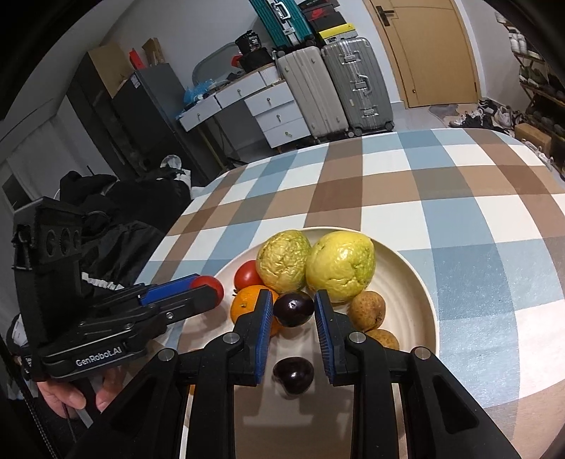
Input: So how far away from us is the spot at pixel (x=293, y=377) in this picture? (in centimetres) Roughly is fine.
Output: 11 cm
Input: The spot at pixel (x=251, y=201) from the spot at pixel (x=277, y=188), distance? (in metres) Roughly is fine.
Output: 0.05 m
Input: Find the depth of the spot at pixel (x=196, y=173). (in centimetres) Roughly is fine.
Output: 186 cm
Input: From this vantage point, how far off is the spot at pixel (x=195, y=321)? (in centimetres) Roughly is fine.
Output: 18 cm
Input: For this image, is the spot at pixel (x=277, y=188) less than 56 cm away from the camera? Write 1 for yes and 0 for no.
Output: 1
